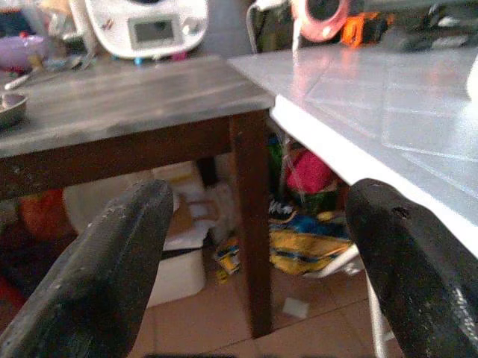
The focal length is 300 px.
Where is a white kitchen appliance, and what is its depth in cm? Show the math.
Pixel: (135, 29)
Edges: (93, 29), (205, 29)
Span in pixels = 205 − 93 = 112 px
True span ≈ 26.8 cm
Distance = focal length × true span ÷ span in pixels = 300 × 26.8 ÷ 112 = 71.8 cm
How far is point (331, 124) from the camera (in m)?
0.347
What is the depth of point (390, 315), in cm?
7.5
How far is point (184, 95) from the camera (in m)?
0.494
